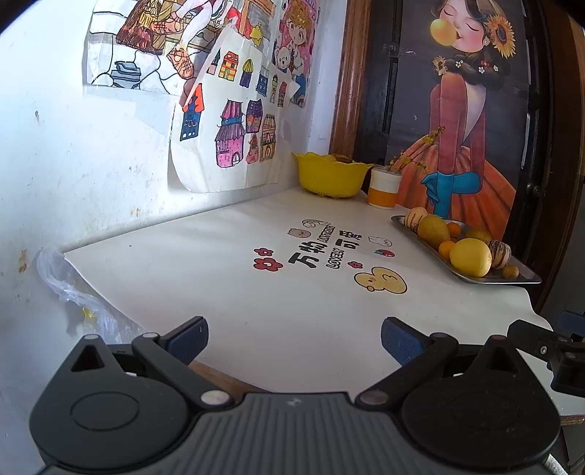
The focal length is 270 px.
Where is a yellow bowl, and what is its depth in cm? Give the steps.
Location: (324, 175)
Edge pixels: (298, 171), (363, 180)
Size in the image = √((363 - 298)² + (180 - 171)²) = 66 px
True size ≈ 16.3 cm
Depth = focal length · true size / size in the image = 270 · 16.3 / 66 = 66.7 cm
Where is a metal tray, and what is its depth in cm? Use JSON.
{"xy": [527, 276], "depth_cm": 31.8}
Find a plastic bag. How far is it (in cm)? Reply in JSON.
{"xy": [104, 320], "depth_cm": 15.4}
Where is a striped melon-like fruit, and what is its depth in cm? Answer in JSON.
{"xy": [415, 215], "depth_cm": 46.3}
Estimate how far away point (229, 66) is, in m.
0.321
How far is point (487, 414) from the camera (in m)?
0.042
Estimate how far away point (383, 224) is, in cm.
51.2
